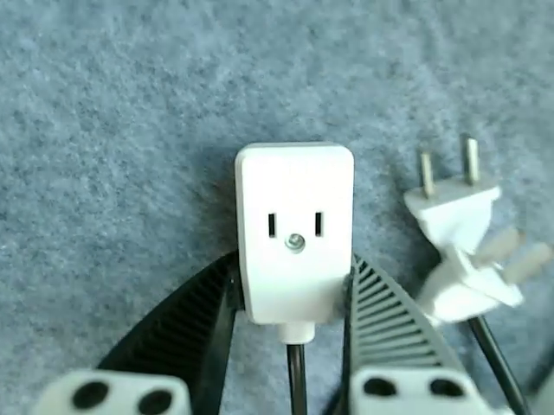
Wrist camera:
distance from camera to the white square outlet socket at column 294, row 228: 10.7 cm
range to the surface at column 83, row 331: 13.7 cm
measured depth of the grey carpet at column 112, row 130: 11.5 cm
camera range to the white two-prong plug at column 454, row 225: 11.1 cm
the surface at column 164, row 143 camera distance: 11.6 cm
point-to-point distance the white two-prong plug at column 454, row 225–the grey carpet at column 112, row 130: 10.2 cm
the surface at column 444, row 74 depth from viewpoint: 11.0 cm
